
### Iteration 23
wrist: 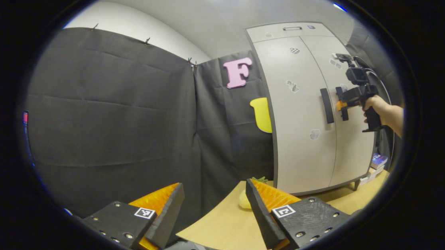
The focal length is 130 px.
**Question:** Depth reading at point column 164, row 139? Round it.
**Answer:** Its depth is about 87 centimetres.

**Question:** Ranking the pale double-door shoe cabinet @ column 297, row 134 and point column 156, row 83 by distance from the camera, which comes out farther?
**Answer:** Farther: point column 156, row 83

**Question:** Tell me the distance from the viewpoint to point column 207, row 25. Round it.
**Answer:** That's 166 centimetres.


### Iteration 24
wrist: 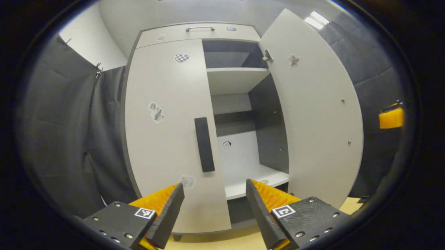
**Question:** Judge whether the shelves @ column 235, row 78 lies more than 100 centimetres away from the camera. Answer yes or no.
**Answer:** no

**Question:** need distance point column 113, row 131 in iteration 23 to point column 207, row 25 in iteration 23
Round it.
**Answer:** Close to 248 centimetres.

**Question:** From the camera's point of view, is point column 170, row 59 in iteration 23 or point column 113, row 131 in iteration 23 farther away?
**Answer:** It's point column 170, row 59 in iteration 23.


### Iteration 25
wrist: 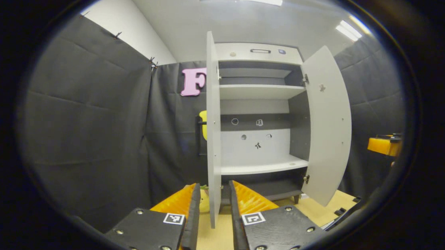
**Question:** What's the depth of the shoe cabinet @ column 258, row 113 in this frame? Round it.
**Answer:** About 86 centimetres.

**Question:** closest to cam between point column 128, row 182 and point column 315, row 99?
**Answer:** It looks like point column 315, row 99 is nearer.

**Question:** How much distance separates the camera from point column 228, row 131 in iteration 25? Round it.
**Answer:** It's about 85 centimetres away.

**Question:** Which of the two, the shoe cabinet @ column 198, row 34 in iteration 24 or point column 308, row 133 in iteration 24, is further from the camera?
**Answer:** I'd go with the shoe cabinet @ column 198, row 34 in iteration 24.

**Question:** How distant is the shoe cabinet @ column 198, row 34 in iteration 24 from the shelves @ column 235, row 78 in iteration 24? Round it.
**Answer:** 27 centimetres

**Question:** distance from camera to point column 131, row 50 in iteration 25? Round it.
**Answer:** 84 centimetres from the camera.

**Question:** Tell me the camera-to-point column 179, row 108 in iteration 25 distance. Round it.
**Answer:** Roughly 107 centimetres.

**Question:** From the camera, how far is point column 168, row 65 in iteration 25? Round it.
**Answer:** Around 111 centimetres.

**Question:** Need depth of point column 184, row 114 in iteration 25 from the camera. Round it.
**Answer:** 107 centimetres.

